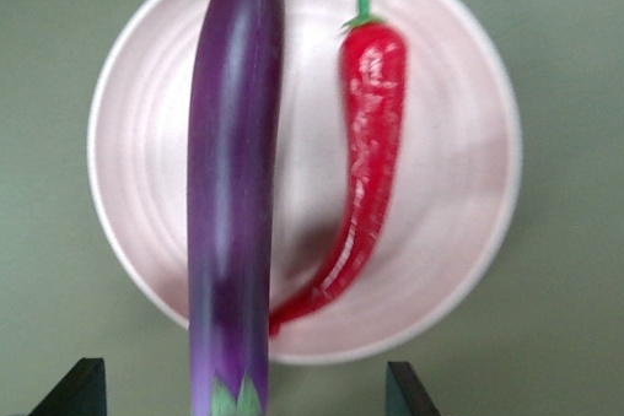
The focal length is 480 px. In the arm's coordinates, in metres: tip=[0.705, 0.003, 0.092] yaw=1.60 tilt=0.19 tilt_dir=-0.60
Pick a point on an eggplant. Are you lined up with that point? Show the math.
Eggplant: pixel (234, 210)
Spot straight below the gripper: (266, 304)
Error right in the image: about -0.012 m
Error up in the image: about 0.044 m
Image right, in the arm's axes = (cos(yaw), sin(yaw)) = (cos(1.60), sin(1.60)) = (-0.029, 1.000)
Image up, in the arm's axes = (-sin(yaw), cos(yaw)) = (-1.000, -0.029)
Move = error right * image right + error up * image up = -0.012 * (-0.029, 1.000) + 0.044 * (-1.000, -0.029) = (-0.044, -0.013) m
Target = tip + move = (0.705, 0.003) + (-0.044, -0.013) = (0.661, -0.010) m
Distance to move = sqrt((-0.044)^2 + (-0.013)^2) = 0.046 m
Lined up (within 0.02 m)? 0.046 >= 0.02, so no
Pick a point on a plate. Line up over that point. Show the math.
Plate: pixel (457, 125)
Spot straight below the gripper: (266, 304)
Error right in the image: about 0.087 m
Error up in the image: about 0.074 m
Image right, in the arm's axes = (cos(yaw), sin(yaw)) = (cos(1.60), sin(1.60)) = (-0.029, 1.000)
Image up, in the arm's axes = (-sin(yaw), cos(yaw)) = (-1.000, -0.029)
Move = error right * image right + error up * image up = 0.087 * (-0.029, 1.000) + 0.074 * (-1.000, -0.029) = (-0.077, 0.085) m
Target = tip + move = (0.705, 0.003) + (-0.077, 0.085) = (0.628, 0.088) m
Distance to move = sqrt((-0.077)^2 + 0.085^2) = 0.115 m
Lined up already (within 0.02 m)? 0.115 >= 0.02, so no
